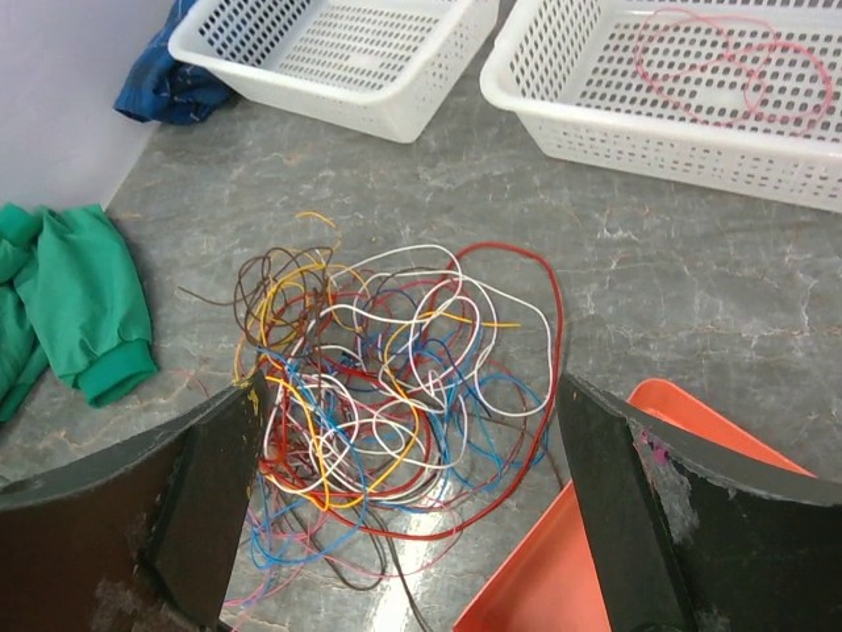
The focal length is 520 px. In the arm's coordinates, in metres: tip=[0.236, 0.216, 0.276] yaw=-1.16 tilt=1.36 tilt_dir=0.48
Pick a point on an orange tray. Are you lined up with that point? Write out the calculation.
Orange tray: pixel (545, 589)
Spot straight below the gripper: (532, 504)
Gap right in the image: about 0.002 m
Gap up in the image: about -0.055 m
Image right, in the arm's axes = (cos(yaw), sin(yaw)) = (cos(-1.16), sin(-1.16)) = (0.399, -0.917)
Image up, in the arm's axes = (-sin(yaw), cos(yaw)) = (0.917, 0.399)
Move = gap right * image right + gap up * image up = 0.002 * (0.399, -0.917) + (-0.055) * (0.917, 0.399) = (-0.050, -0.024) m
Target = tip + move = (0.236, 0.216) + (-0.050, -0.024) = (0.186, 0.192) m
Distance to move = sqrt((-0.050)^2 + (-0.024)^2) = 0.055 m
Lined up (within 0.02 m)? 0.055 >= 0.02, so no
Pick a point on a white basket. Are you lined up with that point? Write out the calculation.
White basket: pixel (559, 66)
Spot straight below the gripper: (532, 504)
Gap right in the image: about 0.074 m
Gap up in the image: about 0.381 m
Image right, in the arm's axes = (cos(yaw), sin(yaw)) = (cos(-1.16), sin(-1.16)) = (0.399, -0.917)
Image up, in the arm's axes = (-sin(yaw), cos(yaw)) = (0.917, 0.399)
Move = gap right * image right + gap up * image up = 0.074 * (0.399, -0.917) + 0.381 * (0.917, 0.399) = (0.379, 0.084) m
Target = tip + move = (0.236, 0.216) + (0.379, 0.084) = (0.615, 0.300) m
Distance to move = sqrt(0.379^2 + 0.084^2) = 0.388 m
Lined up (within 0.02 m)? 0.388 >= 0.02, so no
